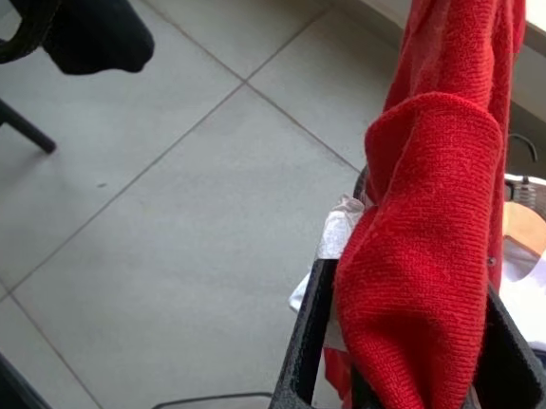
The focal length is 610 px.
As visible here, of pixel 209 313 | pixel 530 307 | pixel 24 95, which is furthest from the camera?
pixel 24 95

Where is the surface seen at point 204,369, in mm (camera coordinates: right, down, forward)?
(-109, 268, 997)

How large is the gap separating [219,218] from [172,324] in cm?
20.0

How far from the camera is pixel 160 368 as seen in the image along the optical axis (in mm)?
1021

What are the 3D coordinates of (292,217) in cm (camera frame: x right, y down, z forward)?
(3.6, 2.4, 105.7)

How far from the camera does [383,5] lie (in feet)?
3.42

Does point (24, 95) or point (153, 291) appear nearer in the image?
point (153, 291)

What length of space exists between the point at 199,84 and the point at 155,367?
1.828ft

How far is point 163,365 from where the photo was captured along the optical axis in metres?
1.02

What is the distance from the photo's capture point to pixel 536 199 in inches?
26.10

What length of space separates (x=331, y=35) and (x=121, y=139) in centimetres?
45.8

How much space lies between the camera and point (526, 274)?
62.0 centimetres

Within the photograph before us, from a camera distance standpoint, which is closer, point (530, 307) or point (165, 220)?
point (530, 307)

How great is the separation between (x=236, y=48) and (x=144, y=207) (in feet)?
1.21

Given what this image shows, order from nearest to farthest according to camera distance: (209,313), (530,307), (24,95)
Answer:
(530,307), (209,313), (24,95)

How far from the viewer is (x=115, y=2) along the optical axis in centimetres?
63.3

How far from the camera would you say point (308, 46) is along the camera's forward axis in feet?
3.96

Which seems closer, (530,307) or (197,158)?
(530,307)

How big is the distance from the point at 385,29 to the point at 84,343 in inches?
29.90

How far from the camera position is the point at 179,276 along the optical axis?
1082mm

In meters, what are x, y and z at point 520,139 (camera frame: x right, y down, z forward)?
(0.416, -0.109, 1.001)

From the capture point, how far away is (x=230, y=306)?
1.03 metres

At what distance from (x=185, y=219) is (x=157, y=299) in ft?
0.50
